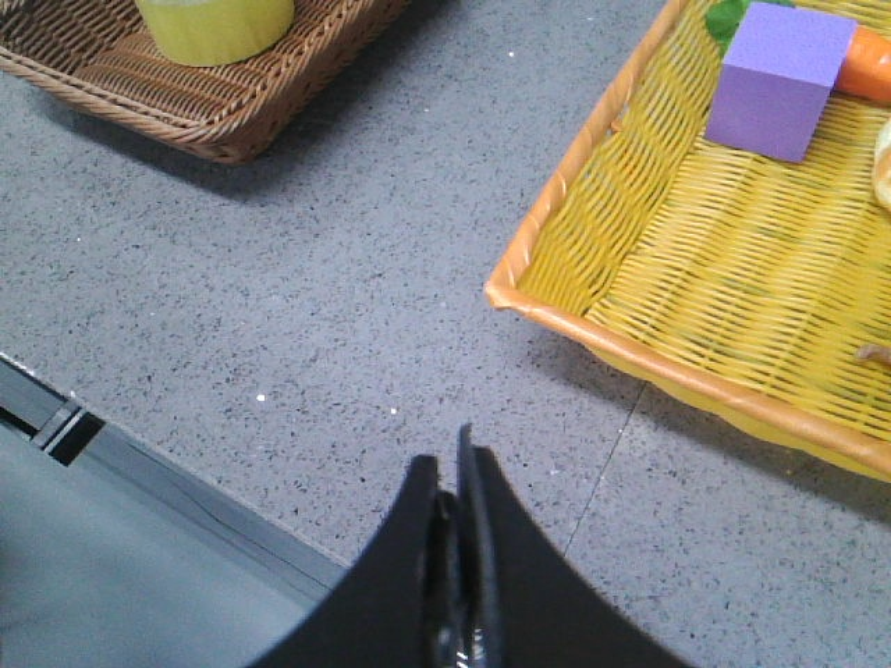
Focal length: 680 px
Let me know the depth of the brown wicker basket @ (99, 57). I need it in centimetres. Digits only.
53.5

